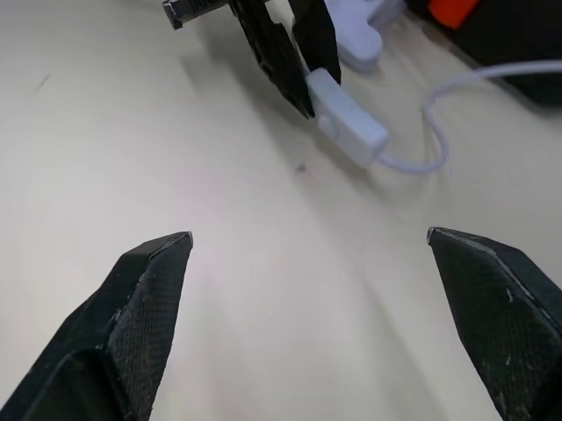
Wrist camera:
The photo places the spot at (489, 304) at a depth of 7cm.
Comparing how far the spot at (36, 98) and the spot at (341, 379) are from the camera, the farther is the spot at (36, 98).
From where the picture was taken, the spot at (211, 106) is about 21cm away.
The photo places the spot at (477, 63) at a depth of 29cm.
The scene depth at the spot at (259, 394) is 14cm.
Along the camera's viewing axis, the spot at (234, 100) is 22cm out.
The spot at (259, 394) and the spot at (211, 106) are 16cm apart.
